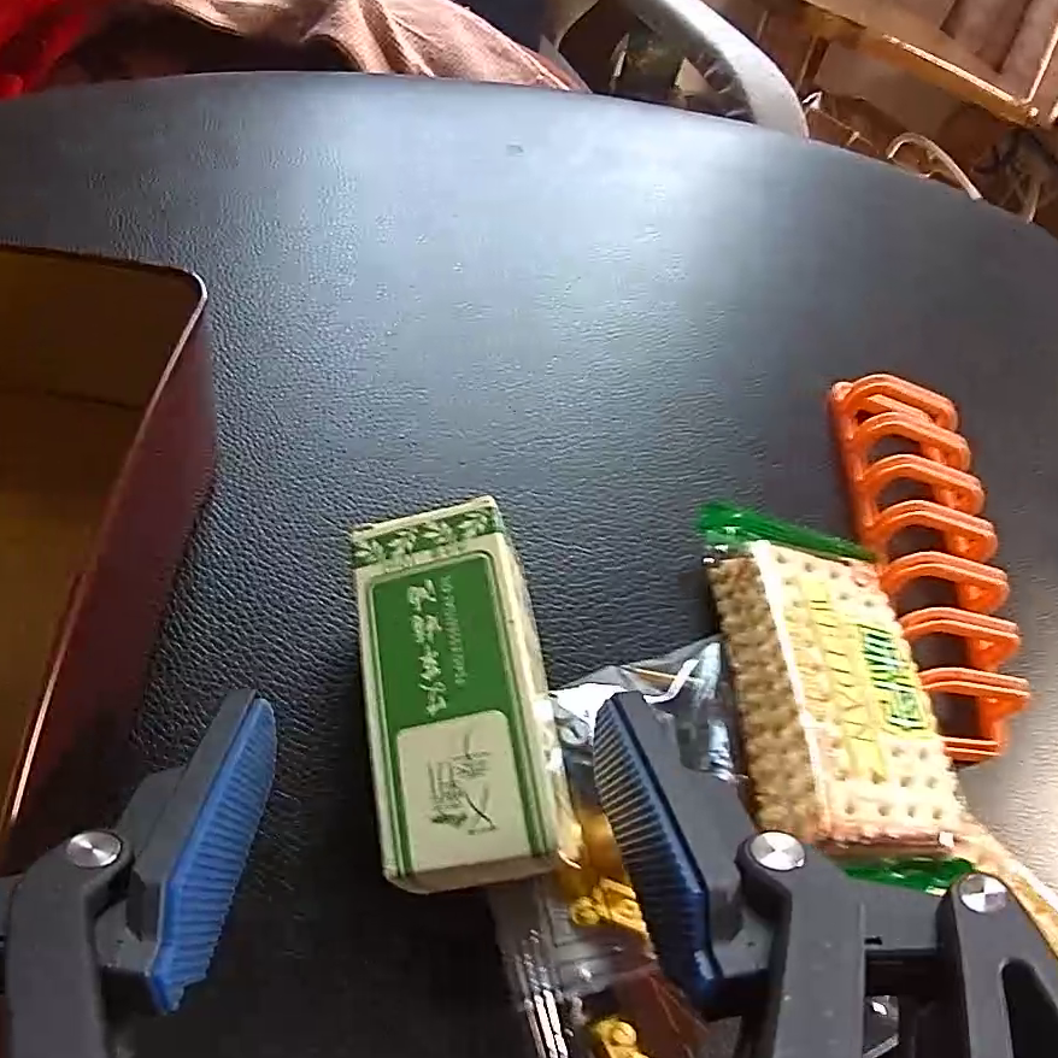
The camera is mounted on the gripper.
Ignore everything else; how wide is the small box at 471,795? 3.2 cm
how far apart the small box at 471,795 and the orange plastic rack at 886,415 19.5 cm
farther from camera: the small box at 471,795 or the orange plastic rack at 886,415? the orange plastic rack
